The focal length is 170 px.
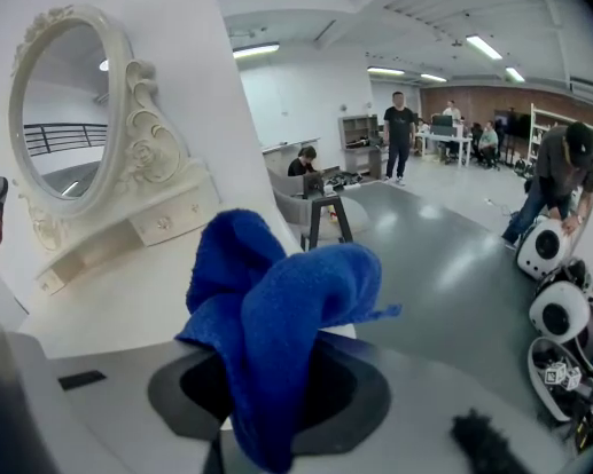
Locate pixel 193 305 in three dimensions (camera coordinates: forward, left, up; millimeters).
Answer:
(89, 62, -42)

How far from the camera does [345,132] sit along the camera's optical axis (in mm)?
3066

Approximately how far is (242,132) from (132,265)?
402mm

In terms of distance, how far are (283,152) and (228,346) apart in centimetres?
296.5

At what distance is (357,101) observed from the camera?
9.374 feet

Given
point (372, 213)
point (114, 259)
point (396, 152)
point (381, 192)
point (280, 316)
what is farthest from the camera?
point (396, 152)

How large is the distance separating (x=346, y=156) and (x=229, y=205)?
343.9cm

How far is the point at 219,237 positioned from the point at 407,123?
374.6 centimetres

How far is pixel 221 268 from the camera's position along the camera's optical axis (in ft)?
0.294

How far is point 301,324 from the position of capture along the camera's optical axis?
2.81 inches

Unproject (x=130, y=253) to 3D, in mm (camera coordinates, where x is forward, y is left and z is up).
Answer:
(296, 386, -37)

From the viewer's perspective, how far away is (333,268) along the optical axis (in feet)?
0.278

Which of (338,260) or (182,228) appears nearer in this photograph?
(338,260)

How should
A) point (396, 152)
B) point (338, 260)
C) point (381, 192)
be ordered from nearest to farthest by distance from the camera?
point (338, 260), point (381, 192), point (396, 152)

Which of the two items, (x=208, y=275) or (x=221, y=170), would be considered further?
(x=221, y=170)

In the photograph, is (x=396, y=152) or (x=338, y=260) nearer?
(x=338, y=260)

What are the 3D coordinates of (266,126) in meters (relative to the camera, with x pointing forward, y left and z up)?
(2.591, 0.458, 1.858)

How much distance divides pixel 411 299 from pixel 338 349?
4.303 feet

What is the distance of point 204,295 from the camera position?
89 millimetres

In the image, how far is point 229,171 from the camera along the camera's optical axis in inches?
16.61

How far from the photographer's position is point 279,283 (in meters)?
0.074

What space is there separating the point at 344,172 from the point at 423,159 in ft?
9.576

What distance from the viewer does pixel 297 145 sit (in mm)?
2678
